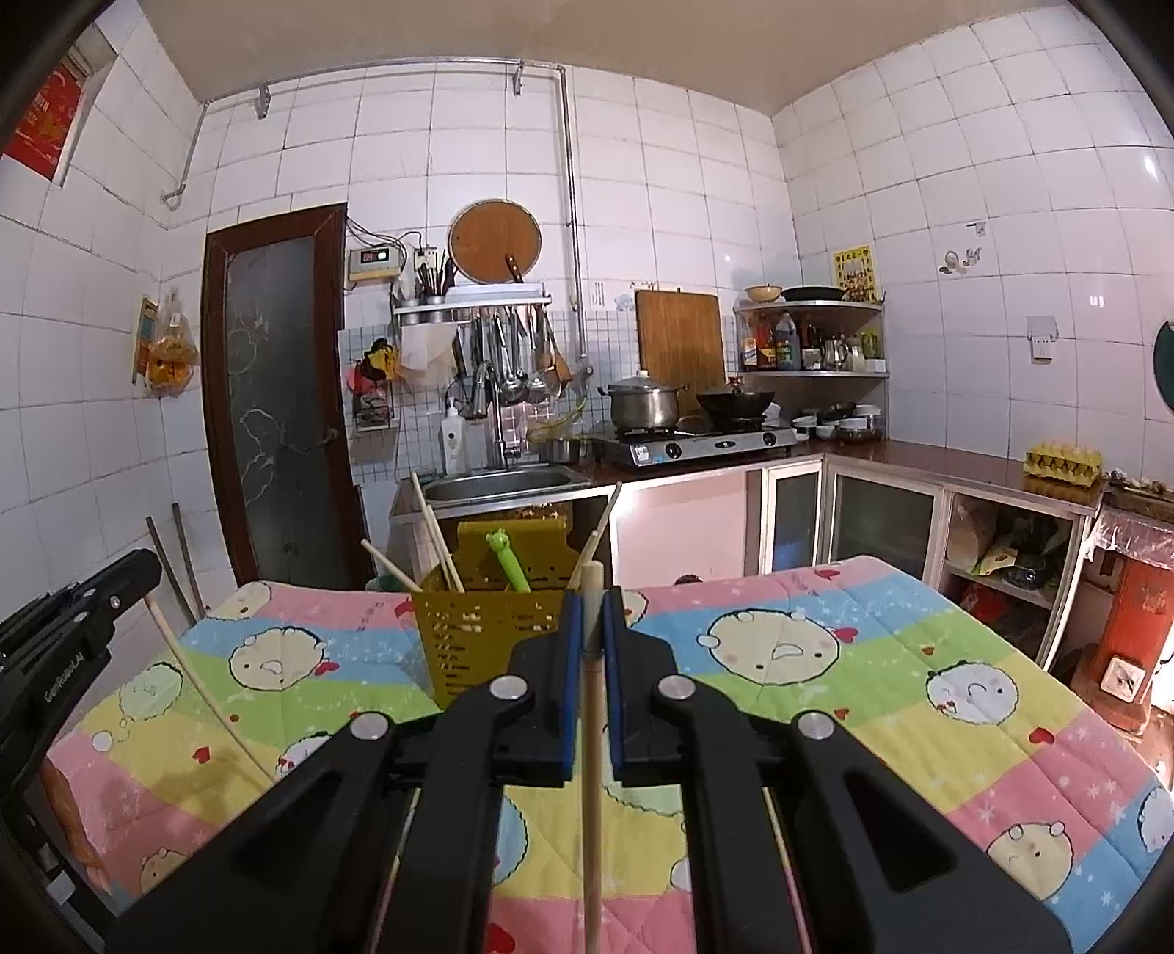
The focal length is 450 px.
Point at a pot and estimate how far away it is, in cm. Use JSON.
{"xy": [642, 402], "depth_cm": 148.7}
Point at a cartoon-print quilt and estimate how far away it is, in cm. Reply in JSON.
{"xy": [291, 660], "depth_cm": 42.7}
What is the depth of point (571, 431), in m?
1.767
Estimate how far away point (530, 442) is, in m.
1.720
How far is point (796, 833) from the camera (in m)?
0.047
